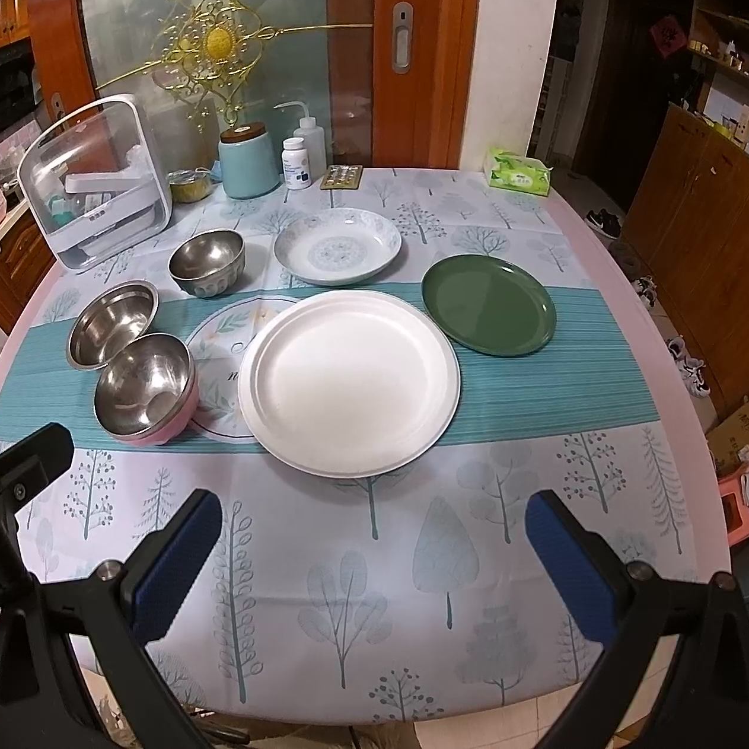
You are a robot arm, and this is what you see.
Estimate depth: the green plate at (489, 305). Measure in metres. Depth: 0.440 metres.
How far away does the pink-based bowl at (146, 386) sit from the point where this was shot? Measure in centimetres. Close to 33.5 centimetres.
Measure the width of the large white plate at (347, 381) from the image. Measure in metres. Roughly 0.234 metres.
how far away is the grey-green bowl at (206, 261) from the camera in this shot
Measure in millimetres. The grey-green bowl at (206, 261) sits about 450 millimetres away.
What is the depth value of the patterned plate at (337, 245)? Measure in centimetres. I'd say 50.6 centimetres.
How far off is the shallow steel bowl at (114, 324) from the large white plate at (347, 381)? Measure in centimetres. Approximately 35.1 centimetres.
